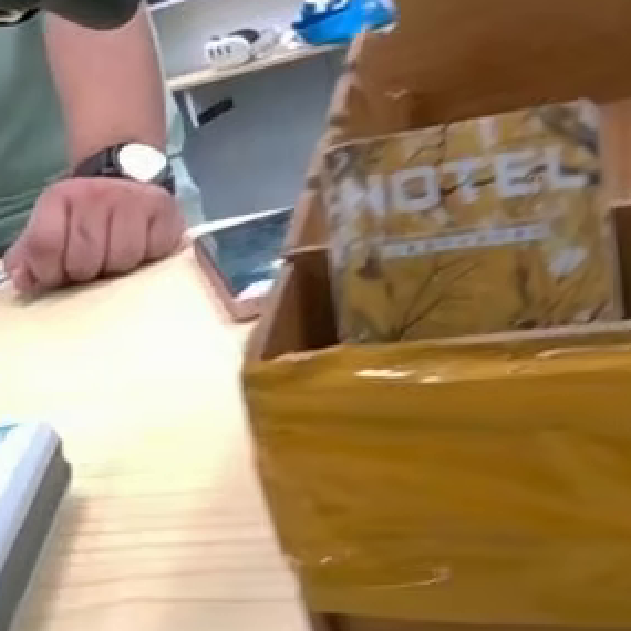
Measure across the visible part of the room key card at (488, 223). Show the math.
True size ≈ 5.3 cm
Opposite edges: (327, 245), (610, 208)
Size in the image = √((610 - 327)² + (245 - 208)²) = 285 px
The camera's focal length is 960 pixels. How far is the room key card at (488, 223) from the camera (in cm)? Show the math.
Depth = focal length × true size / size in the image = 960 × 5.3 / 285 = 17.9 cm
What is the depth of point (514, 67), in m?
0.28
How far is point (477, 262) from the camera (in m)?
0.18
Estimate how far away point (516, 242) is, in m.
0.17
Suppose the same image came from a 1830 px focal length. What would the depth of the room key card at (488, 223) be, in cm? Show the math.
Depth = focal length × true size / size in the image = 1830 × 5.3 / 285 = 34.0 cm
